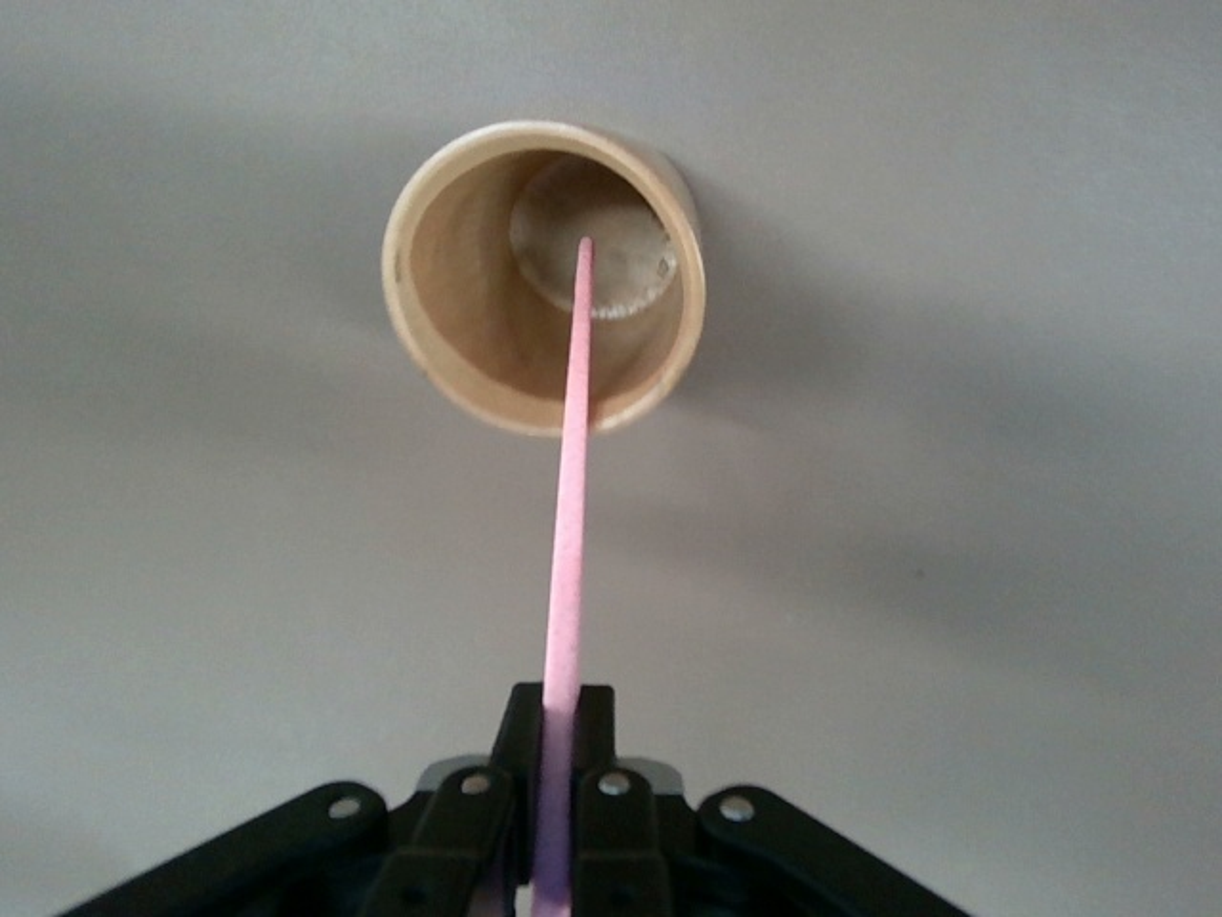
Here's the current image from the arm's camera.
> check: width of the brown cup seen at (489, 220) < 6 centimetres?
no
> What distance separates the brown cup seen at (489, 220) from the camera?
That's 26.6 centimetres.
